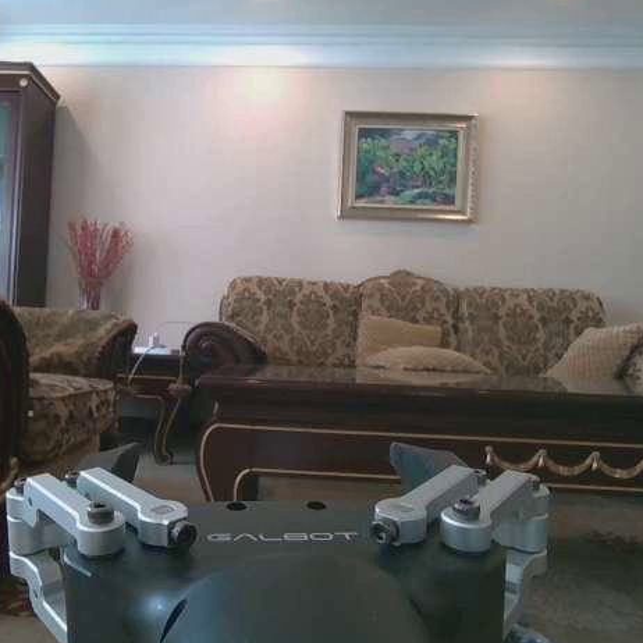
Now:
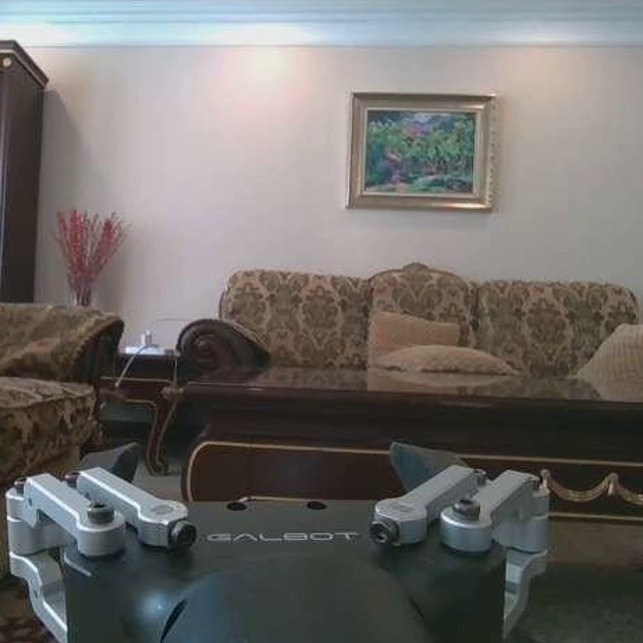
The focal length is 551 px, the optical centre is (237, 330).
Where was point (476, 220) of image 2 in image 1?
[458, 230]
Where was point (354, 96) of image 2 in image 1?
[345, 115]
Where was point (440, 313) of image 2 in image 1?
[423, 317]
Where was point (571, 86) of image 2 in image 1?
[546, 107]
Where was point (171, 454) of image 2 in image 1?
[176, 446]
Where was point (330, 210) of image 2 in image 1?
[323, 221]
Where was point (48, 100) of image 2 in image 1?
[59, 116]
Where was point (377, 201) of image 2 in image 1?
[367, 212]
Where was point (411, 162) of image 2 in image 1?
[398, 176]
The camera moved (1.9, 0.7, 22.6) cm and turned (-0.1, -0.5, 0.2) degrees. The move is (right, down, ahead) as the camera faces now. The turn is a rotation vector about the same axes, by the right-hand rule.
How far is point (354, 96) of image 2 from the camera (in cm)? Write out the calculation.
Same point in image 1: (345, 115)
Lens distortion: small
With the camera's turn undone = (345, 115) rotated by (0.1, 0.5, -0.2) degrees = (349, 113)
Disparity in y = 113 - 96 = 17 px
Pixels from centre = 113 - 330 = -217 px
Depth = (focal length × move down - pixels from centre × move ahead) / disparity = (551 × 0.7 - (-217) × 22.6) / 17 = (385.7 - (-4904.2)) / 17 = 5289.9 / 17 = 311.2 cm
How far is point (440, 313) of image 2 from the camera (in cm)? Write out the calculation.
Same point in image 1: (423, 317)
Lens distortion: small
With the camera's turn undone = (423, 317) rotated by (0.1, 0.5, -0.2) degrees = (428, 315)
Disparity in x = 428 - 440 = -12 px
Pixels from centre = 428 - 237 = 191 px
Depth = (focal length × move right - pixels from centre × move ahead) / disparity = (551 × 1.9 - 191 × 22.6) / (-12) = (1046.9 - 4316.6) / (-12) = -3269.7 / (-12) = 272.5 cm
